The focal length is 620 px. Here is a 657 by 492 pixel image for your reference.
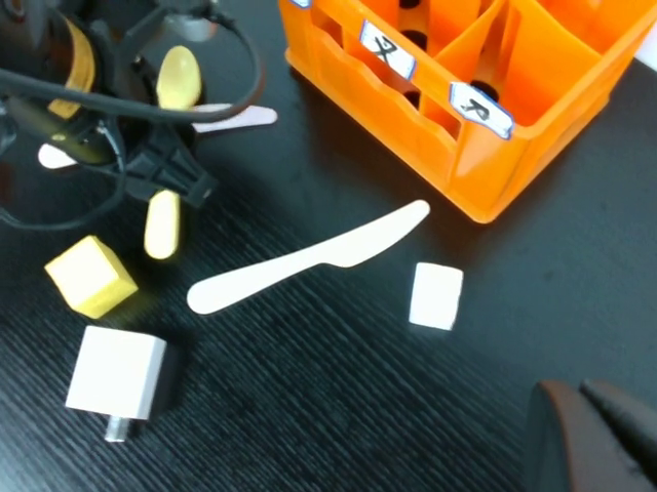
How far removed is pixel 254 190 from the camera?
0.44 metres

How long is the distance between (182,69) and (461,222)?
231 mm

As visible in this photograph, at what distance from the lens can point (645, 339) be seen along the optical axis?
1.283ft

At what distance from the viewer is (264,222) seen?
431 mm

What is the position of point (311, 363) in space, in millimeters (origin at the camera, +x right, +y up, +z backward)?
(-10, -66, -398)

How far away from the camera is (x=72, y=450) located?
39.1 cm

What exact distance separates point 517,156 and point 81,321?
0.29 m

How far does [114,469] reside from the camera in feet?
1.26

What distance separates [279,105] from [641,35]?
238mm

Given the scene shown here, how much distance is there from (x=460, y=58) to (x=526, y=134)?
0.07m

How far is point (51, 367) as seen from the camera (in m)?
0.41

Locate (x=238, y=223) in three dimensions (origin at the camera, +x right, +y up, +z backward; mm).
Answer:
(-61, 25, -432)

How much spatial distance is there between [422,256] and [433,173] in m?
0.06

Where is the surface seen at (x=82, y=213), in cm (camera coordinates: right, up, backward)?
(-17.2, 3.2, -44.3)

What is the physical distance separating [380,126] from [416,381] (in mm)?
173

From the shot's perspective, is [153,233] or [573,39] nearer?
[573,39]

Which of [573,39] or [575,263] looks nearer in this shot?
[573,39]

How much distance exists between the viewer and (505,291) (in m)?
0.41

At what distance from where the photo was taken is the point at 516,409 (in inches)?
15.05

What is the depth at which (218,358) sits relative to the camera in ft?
1.32
